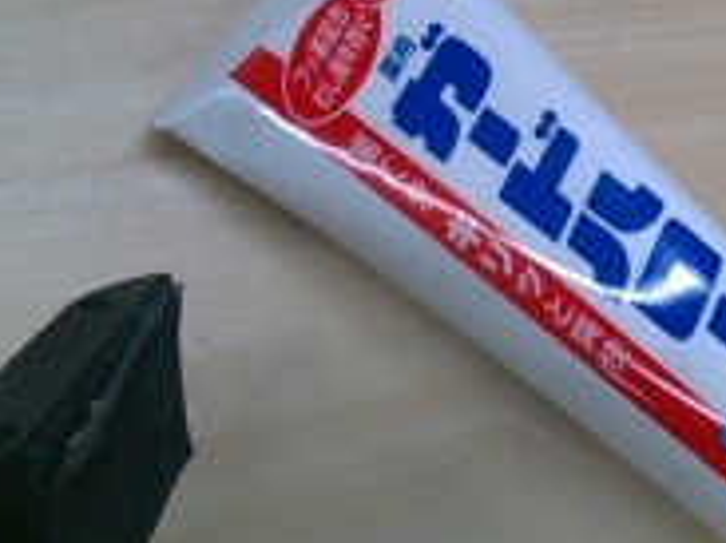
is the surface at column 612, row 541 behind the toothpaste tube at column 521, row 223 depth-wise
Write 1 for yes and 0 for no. 1
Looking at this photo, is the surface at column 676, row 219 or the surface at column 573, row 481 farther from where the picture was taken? surface at column 573, row 481
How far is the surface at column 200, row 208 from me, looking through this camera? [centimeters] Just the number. 14.6
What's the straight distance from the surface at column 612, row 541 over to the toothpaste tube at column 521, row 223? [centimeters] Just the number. 7.2
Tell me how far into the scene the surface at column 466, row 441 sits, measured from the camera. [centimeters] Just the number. 15.9
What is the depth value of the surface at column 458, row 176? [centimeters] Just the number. 13.7
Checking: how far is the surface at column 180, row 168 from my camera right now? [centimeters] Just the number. 14.5
